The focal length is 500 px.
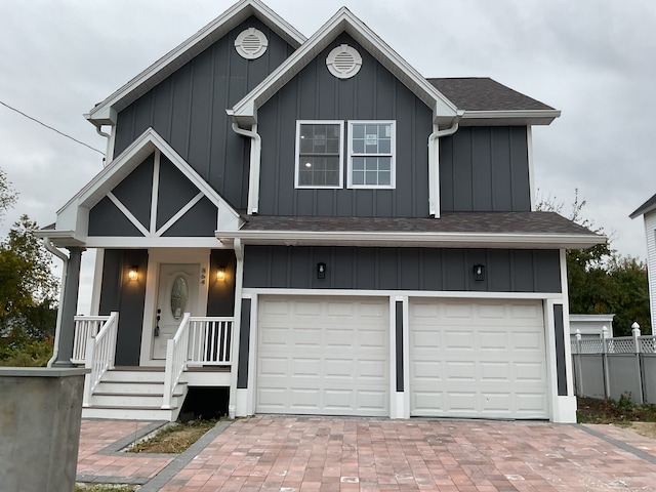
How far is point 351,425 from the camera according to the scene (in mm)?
7379

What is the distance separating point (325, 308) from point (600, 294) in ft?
72.8

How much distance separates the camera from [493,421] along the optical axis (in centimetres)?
790

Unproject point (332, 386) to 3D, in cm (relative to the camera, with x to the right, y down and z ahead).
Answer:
(8, 231, 821)

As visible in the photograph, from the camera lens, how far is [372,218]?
870 centimetres

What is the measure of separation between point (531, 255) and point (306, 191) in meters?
3.96

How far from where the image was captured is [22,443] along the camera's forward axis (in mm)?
3453

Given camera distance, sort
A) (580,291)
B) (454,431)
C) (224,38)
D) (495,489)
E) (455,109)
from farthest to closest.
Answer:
1. (580,291)
2. (224,38)
3. (455,109)
4. (454,431)
5. (495,489)

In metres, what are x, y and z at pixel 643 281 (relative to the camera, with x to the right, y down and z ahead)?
(17.45, 1.96, 27.73)

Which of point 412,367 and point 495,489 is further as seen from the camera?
point 412,367

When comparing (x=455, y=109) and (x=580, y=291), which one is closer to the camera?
(x=455, y=109)

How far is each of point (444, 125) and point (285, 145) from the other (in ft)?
9.45

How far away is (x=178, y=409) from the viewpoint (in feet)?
25.5

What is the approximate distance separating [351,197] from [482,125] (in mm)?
3036

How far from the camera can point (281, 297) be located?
27.8ft

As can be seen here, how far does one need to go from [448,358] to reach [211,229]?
4446 mm

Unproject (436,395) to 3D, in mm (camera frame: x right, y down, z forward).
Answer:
(1755, 2421, 8133)

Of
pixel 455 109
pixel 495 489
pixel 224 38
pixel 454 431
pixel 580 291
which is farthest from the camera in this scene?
pixel 580 291

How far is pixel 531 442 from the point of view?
21.4 ft

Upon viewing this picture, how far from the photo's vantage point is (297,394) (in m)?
8.21

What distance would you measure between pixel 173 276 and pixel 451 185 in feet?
18.4

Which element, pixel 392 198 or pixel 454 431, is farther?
pixel 392 198

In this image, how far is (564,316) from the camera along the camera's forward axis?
8.09m
